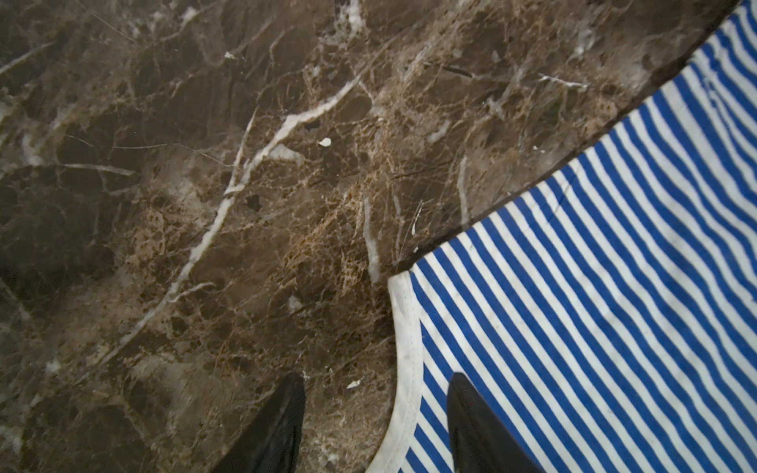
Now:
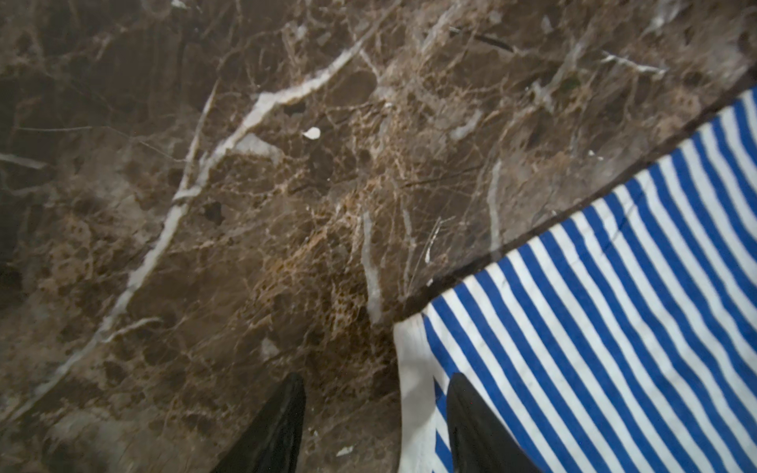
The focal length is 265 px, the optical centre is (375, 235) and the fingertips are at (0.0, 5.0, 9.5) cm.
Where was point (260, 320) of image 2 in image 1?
[287, 282]
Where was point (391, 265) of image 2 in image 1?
[386, 237]
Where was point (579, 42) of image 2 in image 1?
[521, 68]
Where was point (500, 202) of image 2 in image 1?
[467, 187]
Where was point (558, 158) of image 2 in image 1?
[509, 152]
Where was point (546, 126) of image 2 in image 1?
[499, 129]
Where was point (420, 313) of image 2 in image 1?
[408, 271]
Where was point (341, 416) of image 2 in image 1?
[350, 356]
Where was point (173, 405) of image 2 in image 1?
[222, 350]
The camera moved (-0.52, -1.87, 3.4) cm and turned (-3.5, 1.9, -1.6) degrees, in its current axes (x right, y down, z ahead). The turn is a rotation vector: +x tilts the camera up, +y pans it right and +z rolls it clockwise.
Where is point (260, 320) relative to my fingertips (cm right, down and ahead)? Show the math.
Same point in image 1: (287, 282)
Lens distortion: small
With the camera's turn undone = (287, 282) rotated by (3.5, -1.9, 1.6) degrees = (277, 263)
Shift in y = 263 - 320 = -57 px
Pixels from centre = 263 - 235 = 28 px
Depth = (focal length * move down - pixels from centre * move ahead) / shift = (265 * (-1.87) - 28 * 3.4) / (-57) = (-495.55 - 95.2) / (-57) = -590.75 / (-57) = 10.4 cm
Right of the camera: about -4.5 cm
Down from the camera: about 3.1 cm
From the fingertips = (right, down, depth) - fingertips = (-4.5, 3.1, 10.4) - (0.0, 5.0, 9.5) = (-4.5, -1.9, 0.9) cm
Would the fingertips close on that exact spot? no
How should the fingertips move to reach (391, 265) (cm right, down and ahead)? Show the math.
Same point in image 1: (386, 237)
Lens distortion: small
With the camera's turn undone = (386, 237) rotated by (3.5, -1.9, 1.6) degrees = (377, 221)
Shift in y = 221 - 265 = -44 px
Pixels from centre = 221 - 235 = -14 px
Depth = (focal length * move down - pixels from centre * move ahead) / shift = (265 * (-1.87) - (-14) * 3.4) / (-44) = (-495.55 - (-47.6)) / (-44) = -447.95 / (-44) = 10.2 cm
Right of the camera = (x - centre x) * depth / focal length = (391 - 375) * 10.2 / 265 = 0.6 cm
Down from the camera = (y - centre y) * depth / focal length = (265 - 235) * 10.2 / 265 = 1.2 cm
From the fingertips = (right, down, depth) - fingertips = (0.6, 1.2, 10.2) - (0.0, 5.0, 9.5) = (0.6, -3.8, 0.7) cm
Would the fingertips close on that exact spot? no
